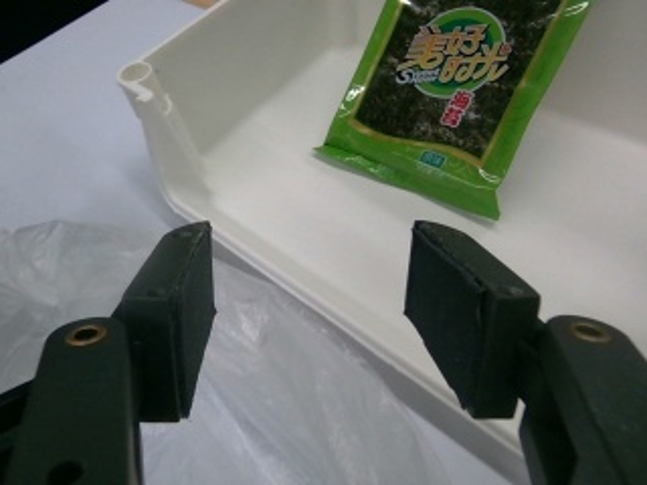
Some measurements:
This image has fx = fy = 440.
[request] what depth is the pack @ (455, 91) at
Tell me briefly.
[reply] Its depth is about 248 mm.
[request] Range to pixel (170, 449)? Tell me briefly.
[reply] Estimated at 190 mm.
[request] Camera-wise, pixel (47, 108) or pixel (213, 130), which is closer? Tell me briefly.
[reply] Pixel (213, 130) is nearer.
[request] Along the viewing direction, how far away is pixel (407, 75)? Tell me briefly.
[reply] About 261 mm from the camera.
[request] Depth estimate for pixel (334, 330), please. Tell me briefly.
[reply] Roughly 215 mm.
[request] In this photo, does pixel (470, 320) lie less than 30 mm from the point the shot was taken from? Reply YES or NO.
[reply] NO
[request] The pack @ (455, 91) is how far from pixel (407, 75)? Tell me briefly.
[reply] Looks like 31 mm.
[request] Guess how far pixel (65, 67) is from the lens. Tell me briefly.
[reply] The depth is 375 mm.
